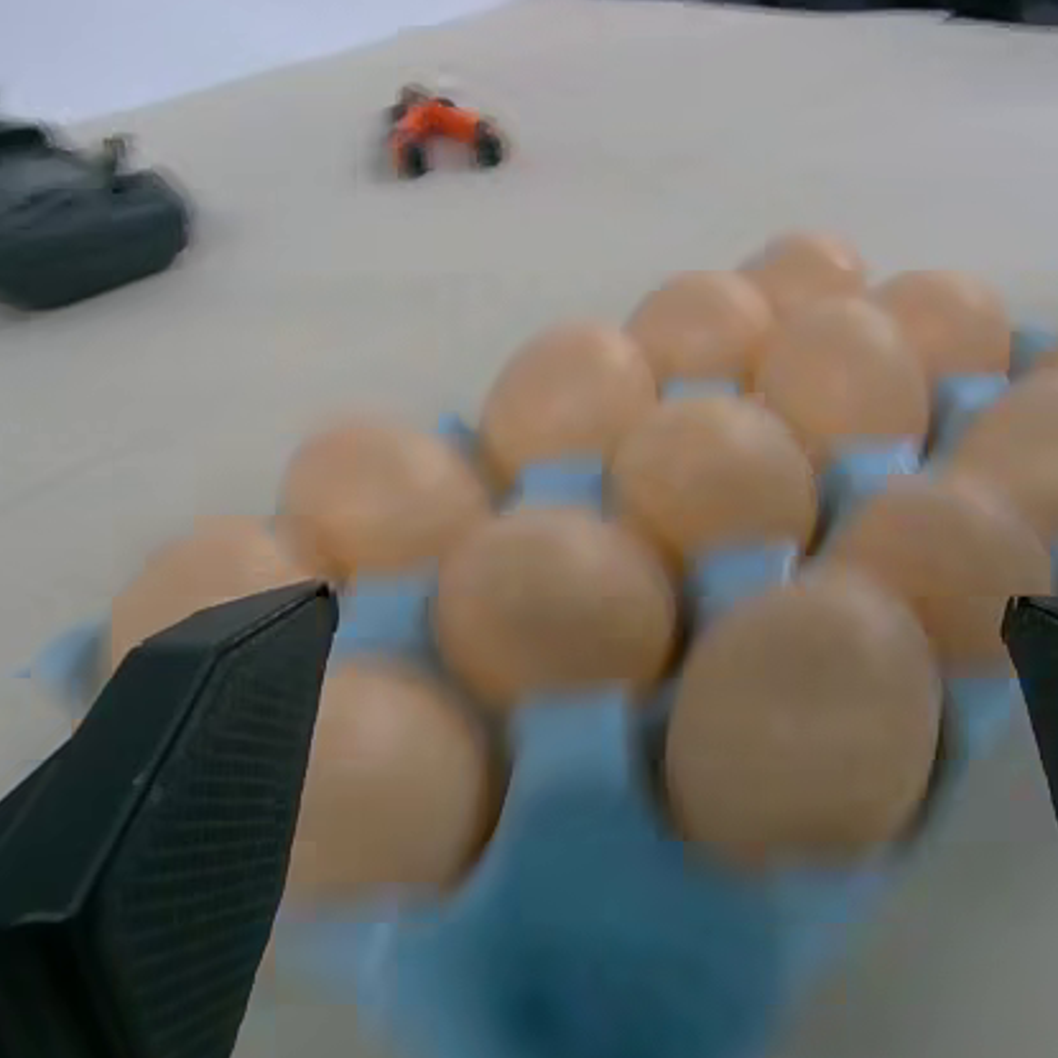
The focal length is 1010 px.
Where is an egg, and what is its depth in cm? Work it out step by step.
Position in the image: (801, 740)
Endpoints: (671, 720), (939, 720)
Size in pixels = 939 - 671 = 268 px
Physical size ~ 3.8 cm
Distance from the camera = focal length * physical size / size in pixels = 1010 * 3.8 / 268 = 14.3 cm
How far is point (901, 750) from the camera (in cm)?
13.7
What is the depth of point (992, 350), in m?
0.255
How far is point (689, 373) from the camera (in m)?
0.233
